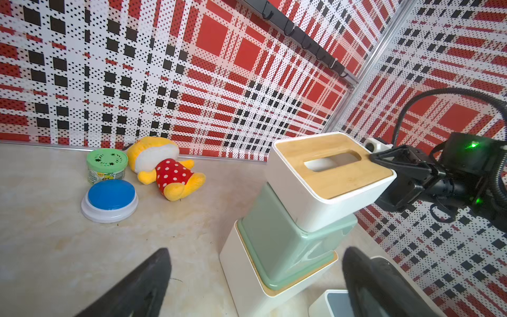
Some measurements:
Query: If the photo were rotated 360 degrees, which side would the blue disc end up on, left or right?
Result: left
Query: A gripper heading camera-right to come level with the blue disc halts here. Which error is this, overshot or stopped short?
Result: overshot
